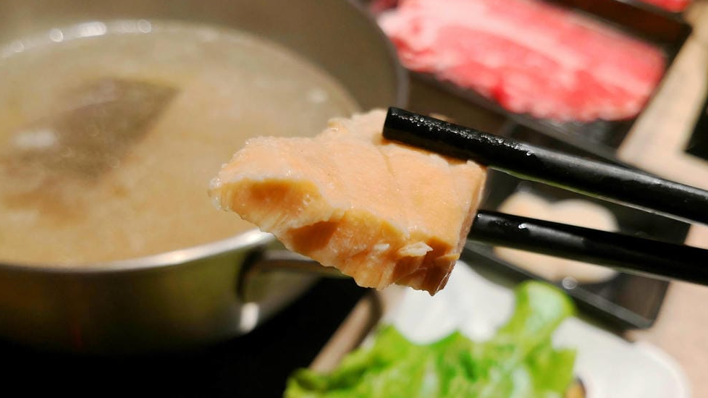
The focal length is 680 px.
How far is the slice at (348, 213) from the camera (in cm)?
15.0
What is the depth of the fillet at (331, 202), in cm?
15.0
